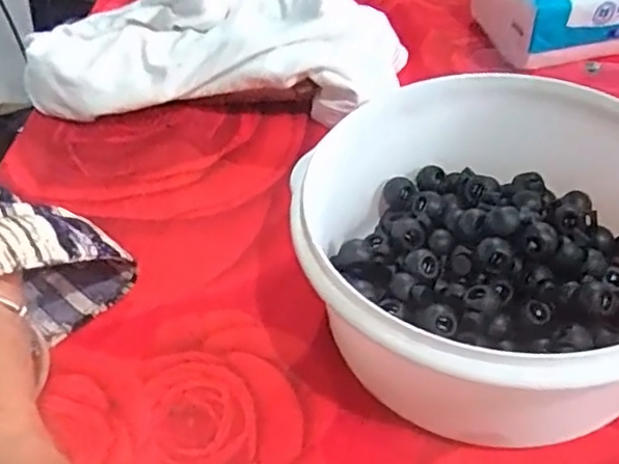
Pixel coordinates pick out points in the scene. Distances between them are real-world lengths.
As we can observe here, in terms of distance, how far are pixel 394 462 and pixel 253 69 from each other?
242 mm

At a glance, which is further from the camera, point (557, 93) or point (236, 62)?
point (236, 62)

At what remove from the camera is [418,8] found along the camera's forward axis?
499 mm

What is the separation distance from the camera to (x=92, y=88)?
0.400 meters

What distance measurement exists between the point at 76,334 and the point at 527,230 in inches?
8.09

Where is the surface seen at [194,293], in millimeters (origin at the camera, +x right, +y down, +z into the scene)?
(-56, 30, 324)

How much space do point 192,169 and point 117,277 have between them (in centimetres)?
9.2

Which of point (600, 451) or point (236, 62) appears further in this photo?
point (236, 62)

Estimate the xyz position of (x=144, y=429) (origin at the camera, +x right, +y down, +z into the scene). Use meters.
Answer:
(-0.067, 0.081, 0.273)

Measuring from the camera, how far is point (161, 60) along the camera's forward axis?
409mm

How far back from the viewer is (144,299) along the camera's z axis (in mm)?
320

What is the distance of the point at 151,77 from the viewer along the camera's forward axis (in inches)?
15.96

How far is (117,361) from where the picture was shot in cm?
29.4

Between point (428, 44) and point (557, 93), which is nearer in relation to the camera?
point (557, 93)

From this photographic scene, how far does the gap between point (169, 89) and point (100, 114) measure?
0.046m

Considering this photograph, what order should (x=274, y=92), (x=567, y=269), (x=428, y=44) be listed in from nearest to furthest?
1. (x=567, y=269)
2. (x=274, y=92)
3. (x=428, y=44)

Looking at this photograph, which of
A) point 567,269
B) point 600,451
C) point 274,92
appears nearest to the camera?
point 600,451

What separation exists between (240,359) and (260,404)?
24 millimetres

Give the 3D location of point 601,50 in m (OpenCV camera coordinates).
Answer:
(0.196, -0.122, 0.427)

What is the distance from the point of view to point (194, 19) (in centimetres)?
42.5

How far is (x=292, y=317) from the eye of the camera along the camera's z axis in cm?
30.6

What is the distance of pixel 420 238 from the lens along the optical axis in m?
0.299
